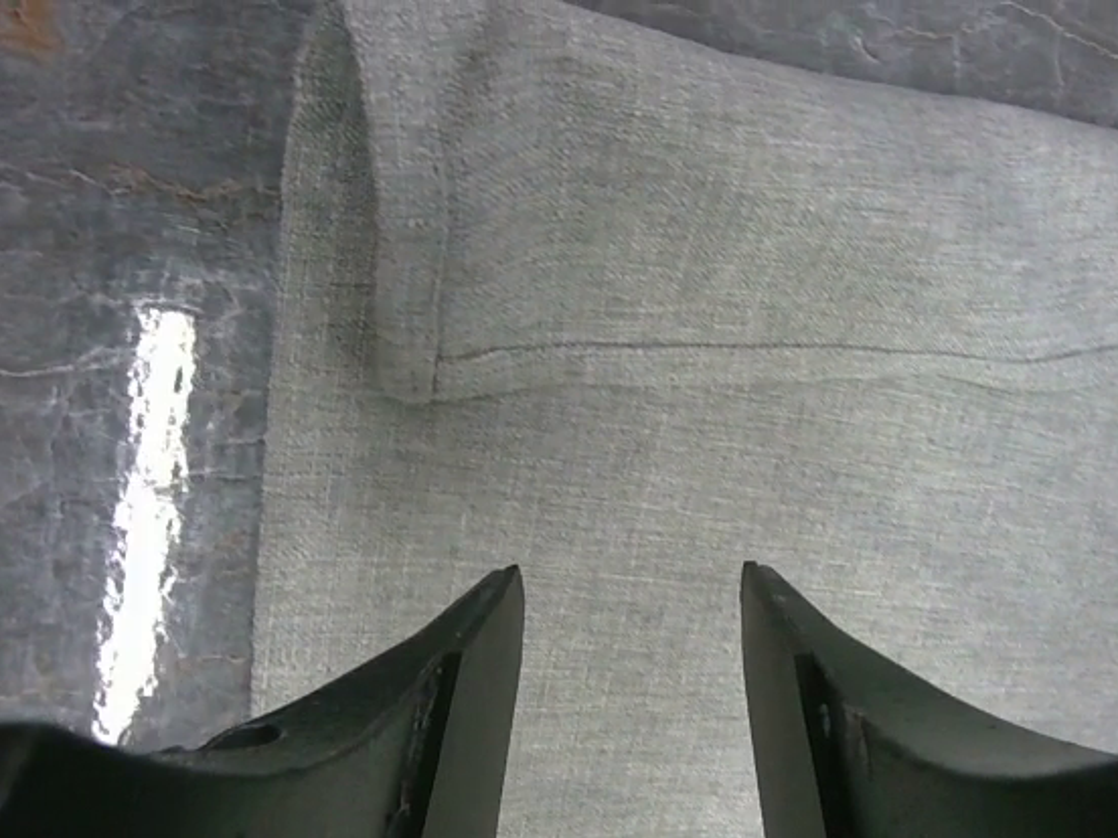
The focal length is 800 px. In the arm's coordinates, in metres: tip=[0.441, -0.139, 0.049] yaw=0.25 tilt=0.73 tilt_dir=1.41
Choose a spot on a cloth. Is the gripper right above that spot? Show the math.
Cloth: at (653, 312)
Going straight down, the gripper lands at: (579, 538)
Gap right in the picture: about 0.017 m
Gap up in the picture: about 0.050 m
Picture right, in the arm's axes = (cos(yaw), sin(yaw)) = (cos(0.25), sin(0.25)) = (0.969, 0.247)
Picture up, in the arm's axes = (-sin(yaw), cos(yaw)) = (-0.247, 0.969)
Move = gap right * picture right + gap up * picture up = 0.017 * (0.969, 0.247) + 0.050 * (-0.247, 0.969) = (0.004, 0.053) m
Goal = tip + move = (0.441, -0.139) + (0.004, 0.053) = (0.445, -0.086) m
Distance to move = sqrt(0.004^2 + 0.053^2) = 0.053 m
Lined up (within 0.02 m)? 0.053 >= 0.02, so no
